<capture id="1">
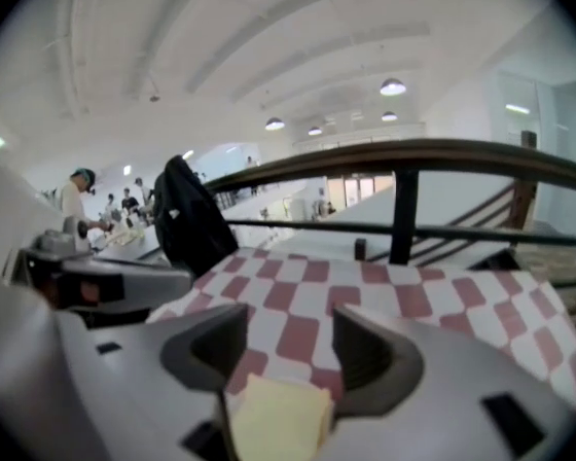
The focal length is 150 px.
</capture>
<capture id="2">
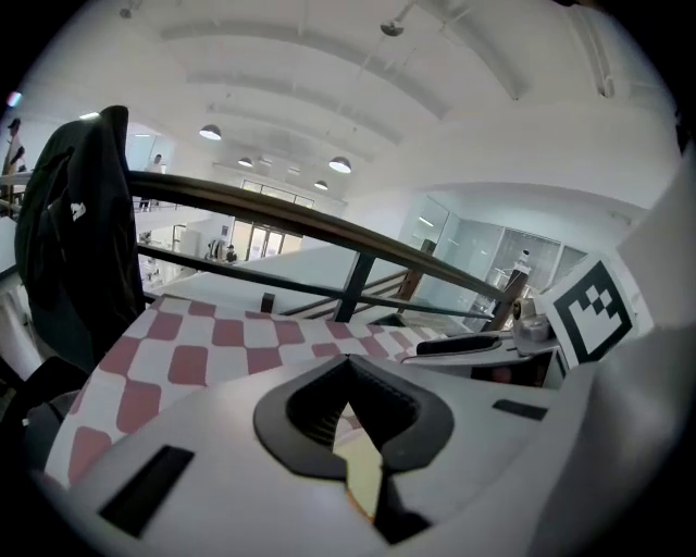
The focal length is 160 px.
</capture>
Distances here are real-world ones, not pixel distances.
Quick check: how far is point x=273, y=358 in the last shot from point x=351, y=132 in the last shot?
4.50 meters
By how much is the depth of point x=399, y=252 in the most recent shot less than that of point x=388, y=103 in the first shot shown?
2.90 meters
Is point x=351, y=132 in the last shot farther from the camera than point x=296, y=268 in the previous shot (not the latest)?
yes
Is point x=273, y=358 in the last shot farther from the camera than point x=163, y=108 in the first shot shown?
no
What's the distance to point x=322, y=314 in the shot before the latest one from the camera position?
0.27 meters
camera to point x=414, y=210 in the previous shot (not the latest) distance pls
0.33 meters
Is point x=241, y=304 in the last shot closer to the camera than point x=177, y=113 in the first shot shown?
yes
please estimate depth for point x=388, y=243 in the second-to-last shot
1.70 meters
